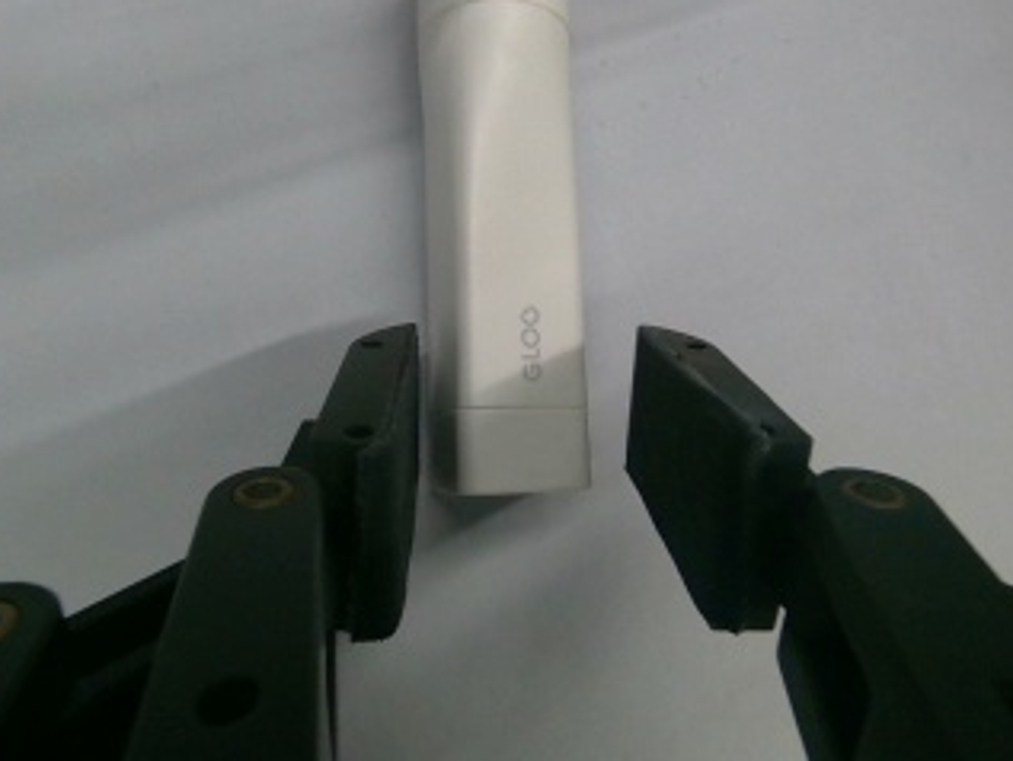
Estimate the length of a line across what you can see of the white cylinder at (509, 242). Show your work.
True span ≈ 2.0 cm
Endpoints: (428, 245), (575, 241)
Span in the image = √((575 − 428)² + (245 − 241)²) = 147 px
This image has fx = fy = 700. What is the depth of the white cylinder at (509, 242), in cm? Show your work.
Depth = focal length × true span / span in the image = 700 × 2.0 / 147 = 9.5 cm
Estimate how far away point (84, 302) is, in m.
0.10
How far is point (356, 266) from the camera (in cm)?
11.2
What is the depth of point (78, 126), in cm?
10.2
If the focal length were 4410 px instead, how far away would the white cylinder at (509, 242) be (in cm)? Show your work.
Depth = focal length × true span / span in the image = 4410 × 2.0 / 147 = 60.0 cm
